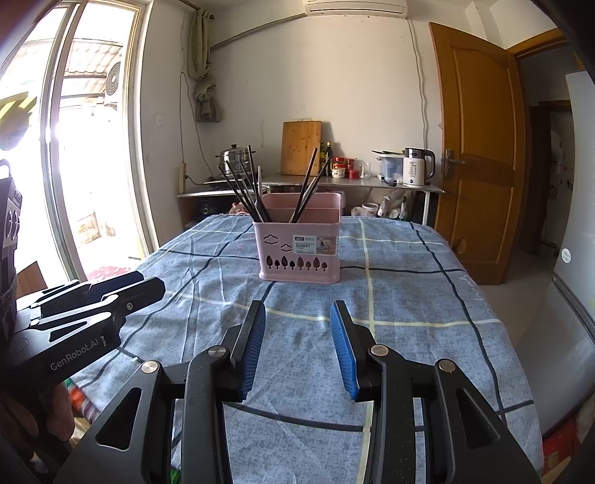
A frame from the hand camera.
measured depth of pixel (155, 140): 1.25 m
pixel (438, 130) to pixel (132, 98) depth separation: 0.37 m
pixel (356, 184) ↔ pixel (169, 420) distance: 1.43 m
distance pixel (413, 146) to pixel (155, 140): 1.91 m
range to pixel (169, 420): 0.05 m
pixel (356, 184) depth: 1.34 m
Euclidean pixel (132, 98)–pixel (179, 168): 0.69 m
